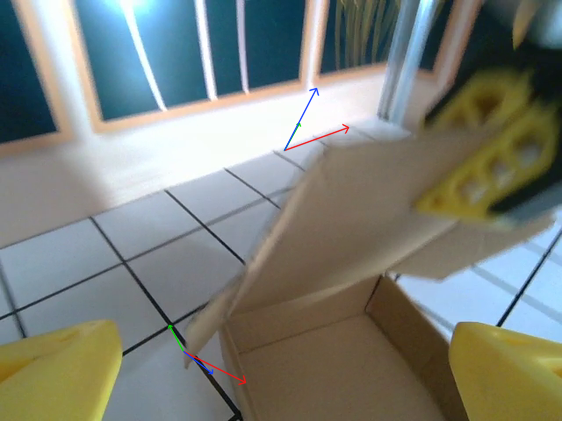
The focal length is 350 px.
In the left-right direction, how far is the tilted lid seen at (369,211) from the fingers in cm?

From here, 3.5cm to the right.

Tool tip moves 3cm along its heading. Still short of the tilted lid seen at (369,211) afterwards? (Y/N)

Y

